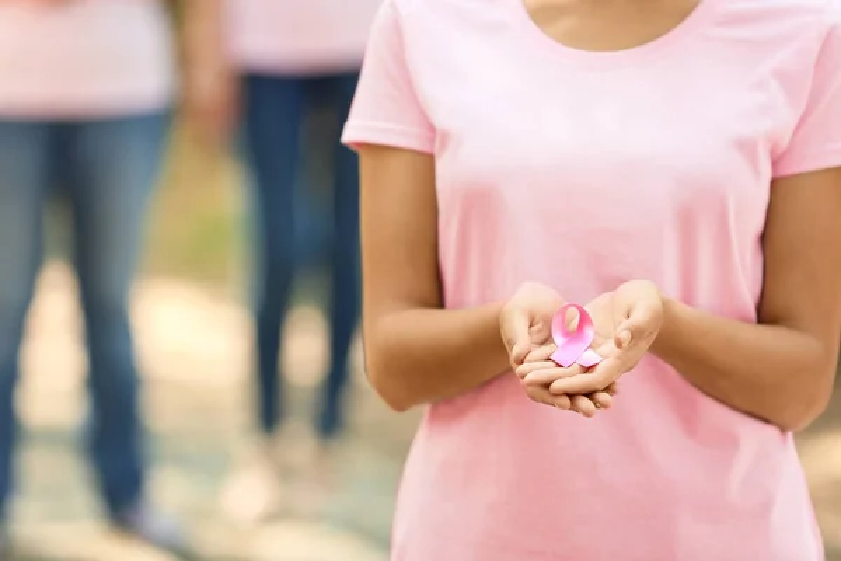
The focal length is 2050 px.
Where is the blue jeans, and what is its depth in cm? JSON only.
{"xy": [281, 227], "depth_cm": 446.9}
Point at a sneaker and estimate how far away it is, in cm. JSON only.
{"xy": [254, 487], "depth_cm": 455.0}
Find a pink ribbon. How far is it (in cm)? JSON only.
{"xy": [573, 338], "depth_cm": 227.8}
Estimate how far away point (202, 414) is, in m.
5.087
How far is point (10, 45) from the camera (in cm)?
394.4
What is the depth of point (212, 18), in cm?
438.1
